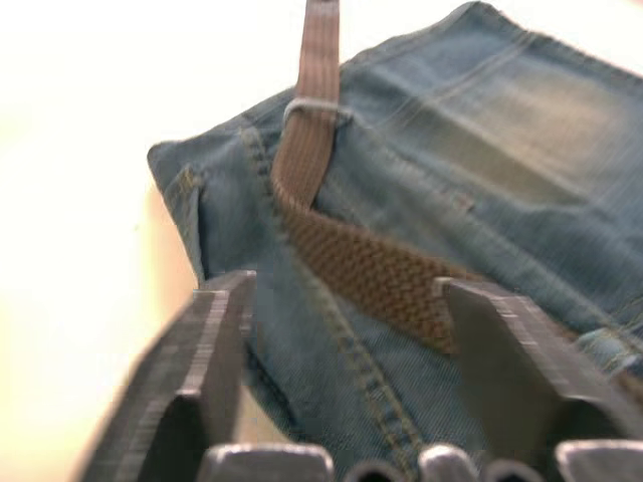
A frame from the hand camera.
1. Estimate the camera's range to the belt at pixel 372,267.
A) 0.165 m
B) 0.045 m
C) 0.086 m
A)
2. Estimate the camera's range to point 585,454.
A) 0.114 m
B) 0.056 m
B)
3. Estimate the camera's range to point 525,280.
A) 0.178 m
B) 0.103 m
A)
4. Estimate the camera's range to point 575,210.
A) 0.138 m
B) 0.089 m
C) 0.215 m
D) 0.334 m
C)
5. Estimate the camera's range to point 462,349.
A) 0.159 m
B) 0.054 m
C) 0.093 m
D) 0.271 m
C)
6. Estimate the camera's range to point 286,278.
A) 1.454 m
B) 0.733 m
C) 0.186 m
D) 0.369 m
C)
